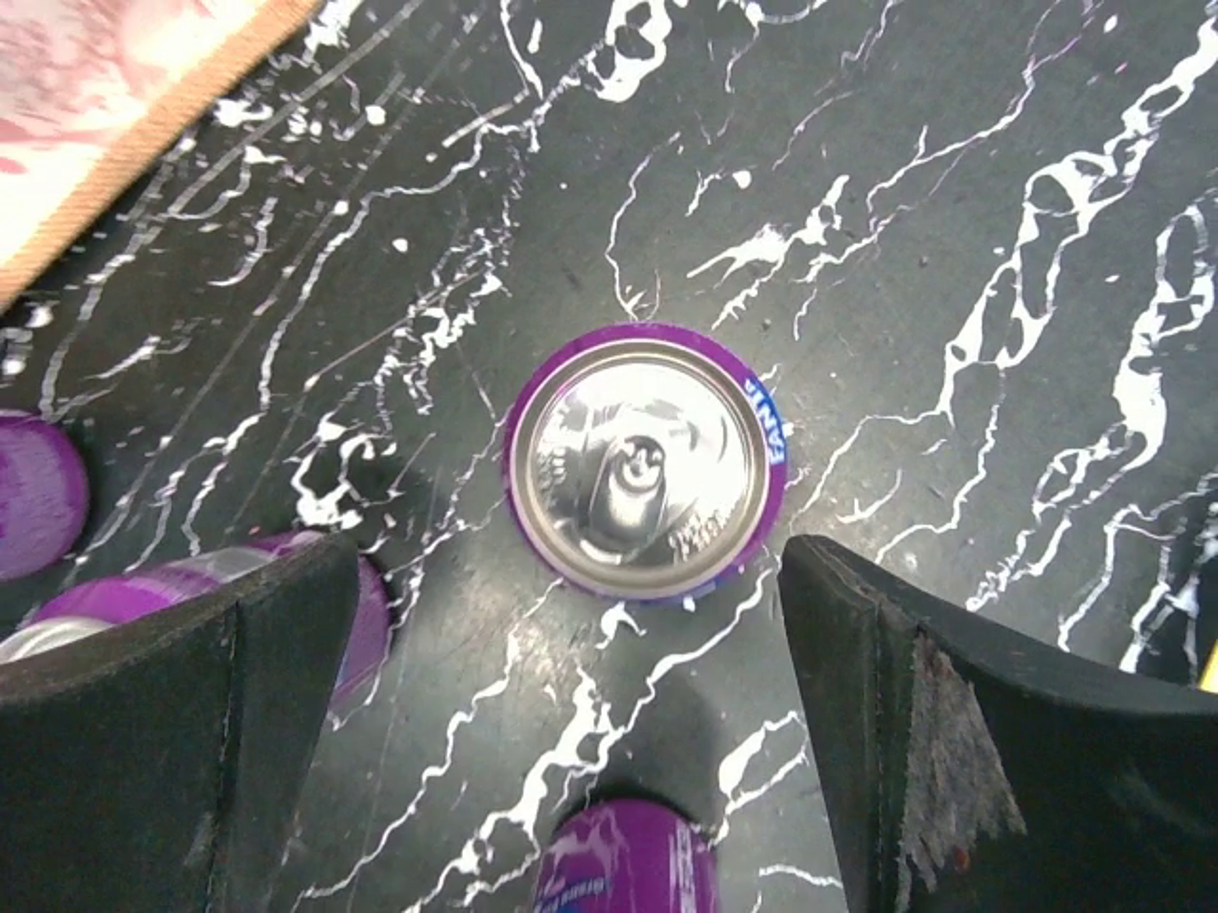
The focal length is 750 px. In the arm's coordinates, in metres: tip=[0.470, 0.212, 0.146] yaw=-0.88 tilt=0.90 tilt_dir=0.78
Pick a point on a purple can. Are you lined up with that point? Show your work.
Purple can: pixel (44, 485)
Where the gripper would land if it went straight down: (576, 543)
Gap right in the picture: about -0.203 m
Gap up in the picture: about 0.011 m
Picture right, in the arm's axes = (cos(yaw), sin(yaw)) = (cos(-0.88), sin(-0.88)) = (0.637, -0.771)
Picture up, in the arm's axes = (-sin(yaw), cos(yaw)) = (0.771, 0.637)
Move = gap right * picture right + gap up * picture up = -0.203 * (0.637, -0.771) + 0.011 * (0.771, 0.637) = (-0.121, 0.164) m
New position = tip + move = (0.470, 0.212) + (-0.121, 0.164) = (0.349, 0.376) m
Distance to move = sqrt((-0.121)^2 + 0.164^2) = 0.204 m
Lined up (within 0.02 m)? 0.204 >= 0.02, so no
